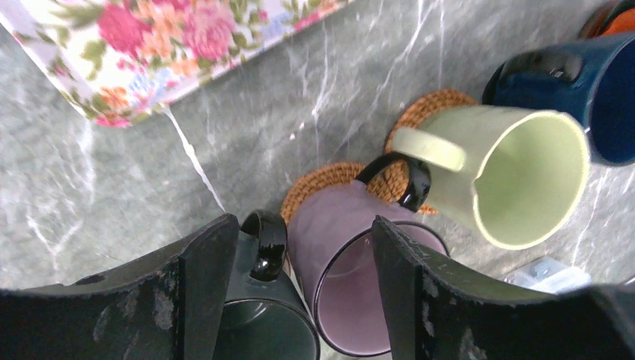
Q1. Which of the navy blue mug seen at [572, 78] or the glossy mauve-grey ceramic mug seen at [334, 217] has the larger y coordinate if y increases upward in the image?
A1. the navy blue mug

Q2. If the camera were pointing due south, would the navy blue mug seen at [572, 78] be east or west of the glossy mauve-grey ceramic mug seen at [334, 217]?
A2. west

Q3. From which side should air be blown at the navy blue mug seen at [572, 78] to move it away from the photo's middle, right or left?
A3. left

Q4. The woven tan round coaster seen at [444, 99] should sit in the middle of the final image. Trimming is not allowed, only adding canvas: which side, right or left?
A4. right

